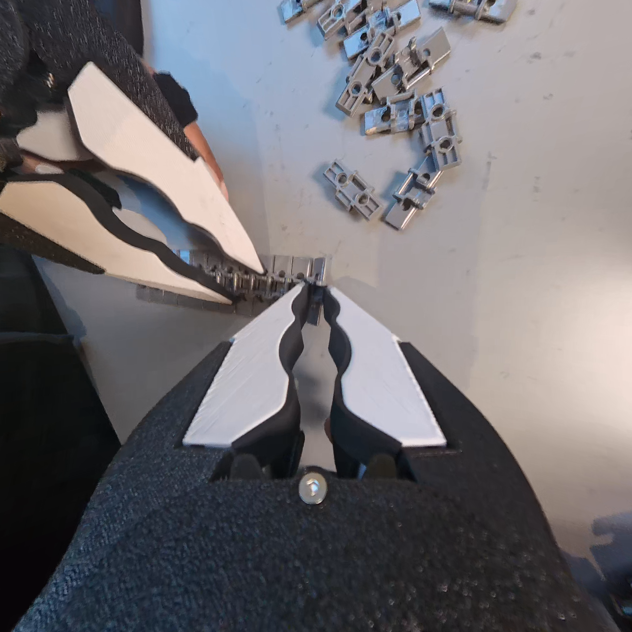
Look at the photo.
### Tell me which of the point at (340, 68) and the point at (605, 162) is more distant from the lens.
The point at (340, 68)

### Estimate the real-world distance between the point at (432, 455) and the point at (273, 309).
0.077m

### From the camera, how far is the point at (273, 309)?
0.113m

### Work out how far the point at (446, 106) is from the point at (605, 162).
0.073m

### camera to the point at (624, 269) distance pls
0.116m

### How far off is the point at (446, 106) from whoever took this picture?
0.125m

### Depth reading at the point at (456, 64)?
0.130m

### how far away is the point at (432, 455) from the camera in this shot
0.061m

